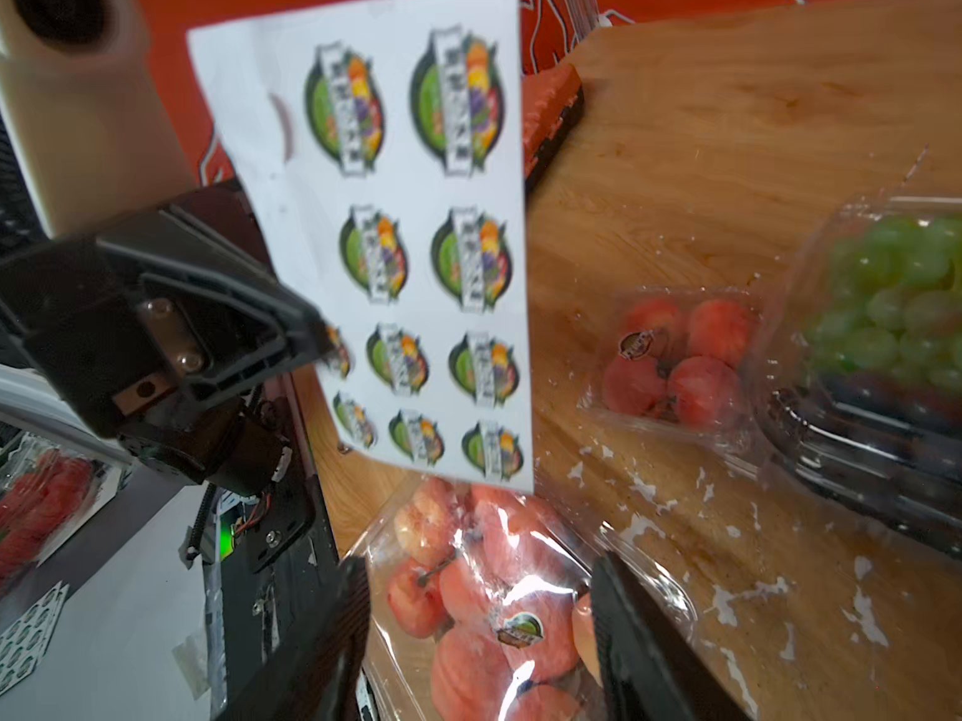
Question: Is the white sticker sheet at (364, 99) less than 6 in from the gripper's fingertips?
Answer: Yes

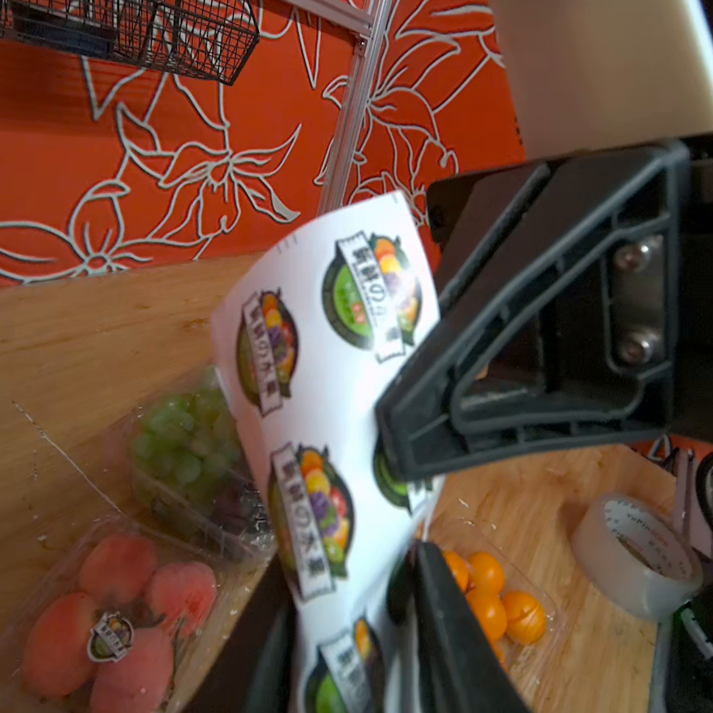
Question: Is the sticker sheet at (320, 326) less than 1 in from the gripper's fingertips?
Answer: No

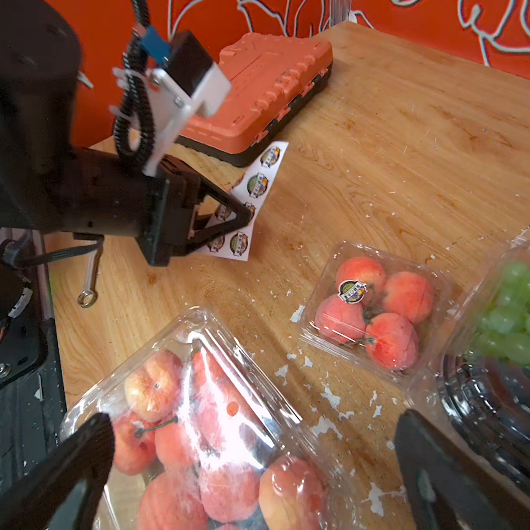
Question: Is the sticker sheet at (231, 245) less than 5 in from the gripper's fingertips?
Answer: No

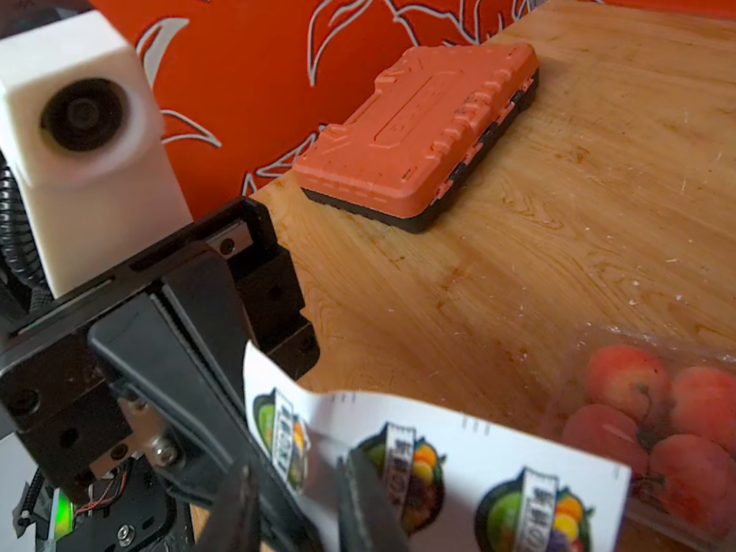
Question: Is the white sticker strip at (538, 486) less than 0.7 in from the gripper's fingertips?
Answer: No

